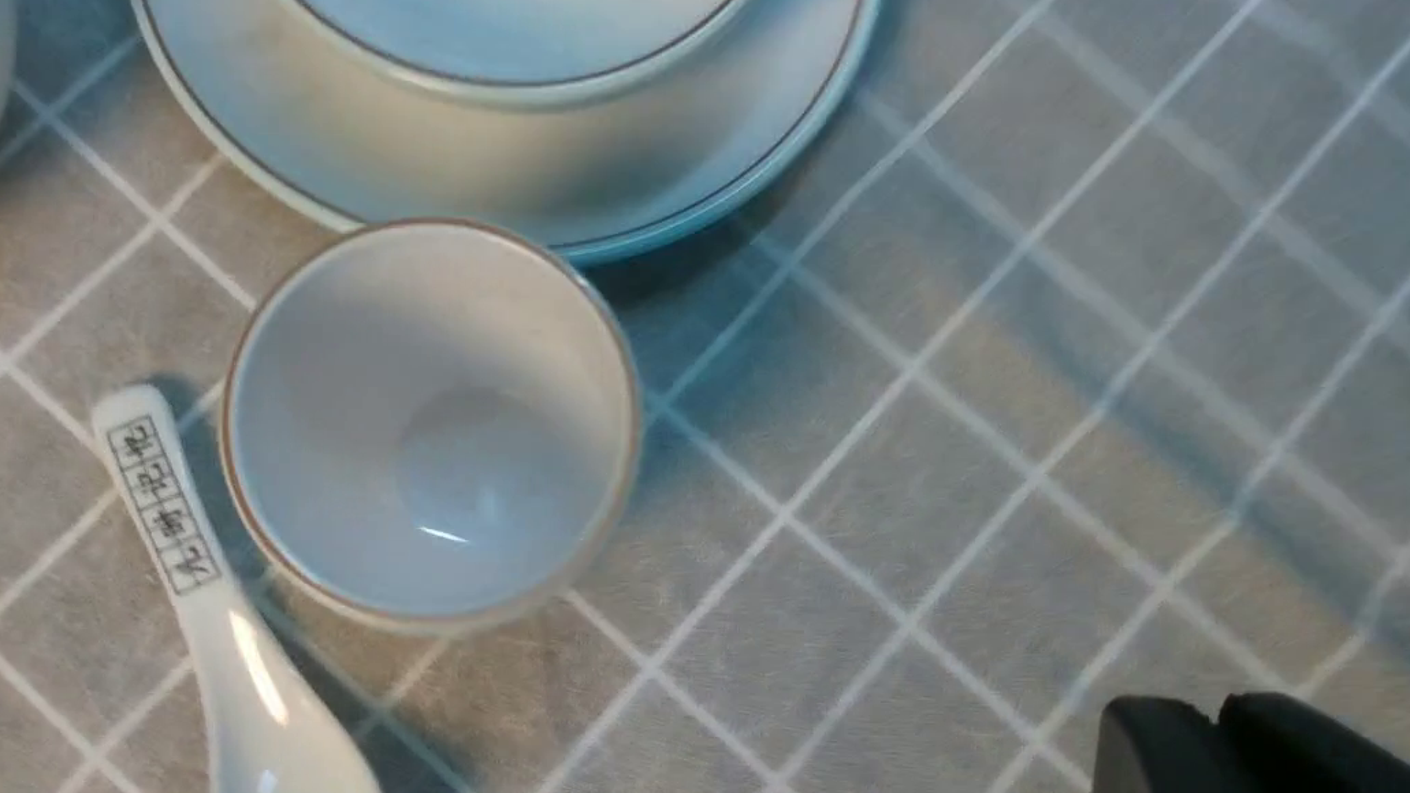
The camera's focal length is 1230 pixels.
The width across the cup @ (434, 417) works out to 7 cm.
From the lens, the cup @ (434, 417) is about 28 cm away.
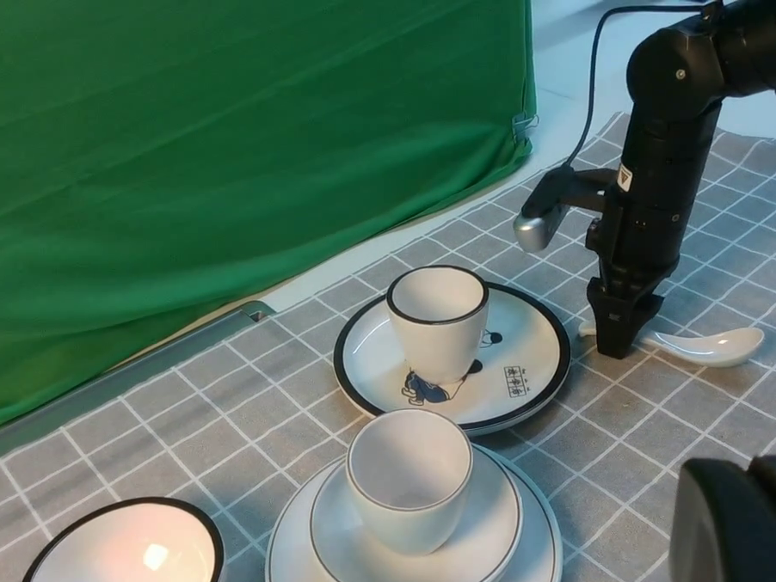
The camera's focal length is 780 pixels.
From the lens, the cup @ (410, 454) is about 47 cm away.
